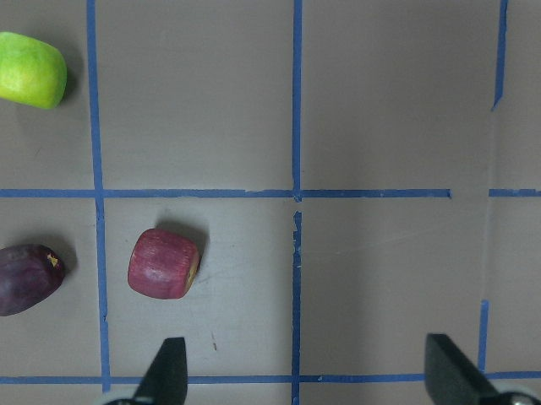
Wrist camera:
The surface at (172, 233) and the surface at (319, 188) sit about 182 millimetres from each other.
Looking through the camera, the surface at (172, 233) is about 449 millimetres away.
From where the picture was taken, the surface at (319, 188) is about 478 millimetres away.
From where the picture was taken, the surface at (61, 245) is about 479 millimetres away.
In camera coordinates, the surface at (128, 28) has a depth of 454 millimetres.
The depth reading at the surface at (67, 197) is 473 millimetres.
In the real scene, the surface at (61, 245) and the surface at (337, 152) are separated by 356 millimetres, point to point.
